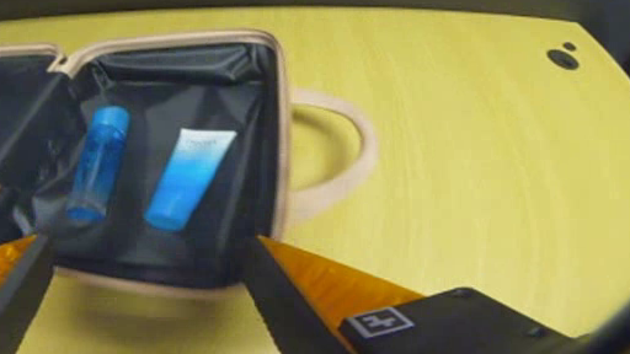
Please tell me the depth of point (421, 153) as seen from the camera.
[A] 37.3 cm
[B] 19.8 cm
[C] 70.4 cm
[A] 37.3 cm
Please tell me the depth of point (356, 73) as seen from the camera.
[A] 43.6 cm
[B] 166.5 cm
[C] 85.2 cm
[A] 43.6 cm
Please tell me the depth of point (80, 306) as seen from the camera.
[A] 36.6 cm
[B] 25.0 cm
[B] 25.0 cm
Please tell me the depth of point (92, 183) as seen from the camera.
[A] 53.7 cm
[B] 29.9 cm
[B] 29.9 cm
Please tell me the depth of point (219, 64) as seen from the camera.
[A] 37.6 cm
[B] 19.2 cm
[A] 37.6 cm
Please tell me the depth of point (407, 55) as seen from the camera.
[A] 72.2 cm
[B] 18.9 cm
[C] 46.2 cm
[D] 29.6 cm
[C] 46.2 cm
